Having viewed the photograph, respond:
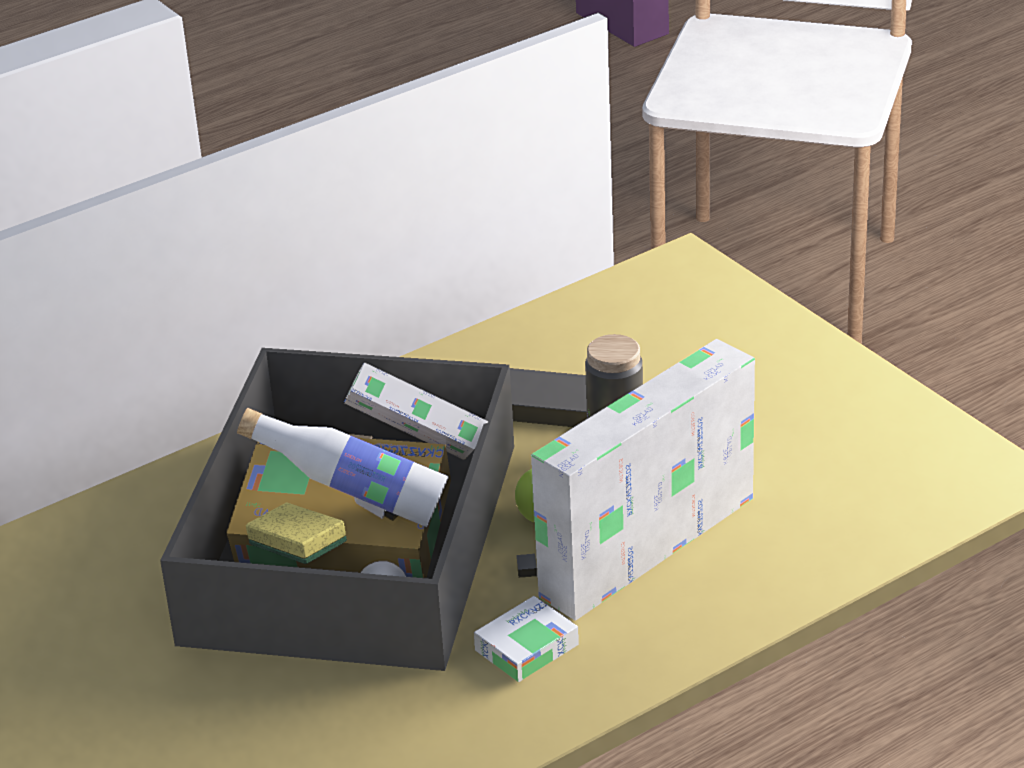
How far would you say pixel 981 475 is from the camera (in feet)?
9.086

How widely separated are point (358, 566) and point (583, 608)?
0.841 feet

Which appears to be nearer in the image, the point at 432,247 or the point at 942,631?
the point at 432,247

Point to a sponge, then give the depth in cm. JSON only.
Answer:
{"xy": [296, 532], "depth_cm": 256.5}

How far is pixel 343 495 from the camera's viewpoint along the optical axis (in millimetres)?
2670

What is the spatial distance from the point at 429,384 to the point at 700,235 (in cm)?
213.0

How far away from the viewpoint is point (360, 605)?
250.6cm

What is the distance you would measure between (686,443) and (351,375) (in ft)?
1.465

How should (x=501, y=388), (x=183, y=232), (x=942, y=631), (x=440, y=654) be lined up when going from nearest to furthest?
(x=440, y=654) < (x=501, y=388) < (x=183, y=232) < (x=942, y=631)

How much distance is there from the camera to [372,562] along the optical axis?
103.87 inches

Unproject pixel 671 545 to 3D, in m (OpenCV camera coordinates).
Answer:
(0.178, 0.180, 2.670)

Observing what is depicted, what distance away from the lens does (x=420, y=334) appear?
330.2 centimetres

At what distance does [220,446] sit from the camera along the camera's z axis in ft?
8.804

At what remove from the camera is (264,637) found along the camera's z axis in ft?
8.396

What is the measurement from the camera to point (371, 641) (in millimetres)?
2533

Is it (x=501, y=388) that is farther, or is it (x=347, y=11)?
(x=347, y=11)

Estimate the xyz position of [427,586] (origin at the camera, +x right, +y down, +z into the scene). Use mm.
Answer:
(-87, 209, 2474)

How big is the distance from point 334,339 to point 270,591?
75.0 centimetres
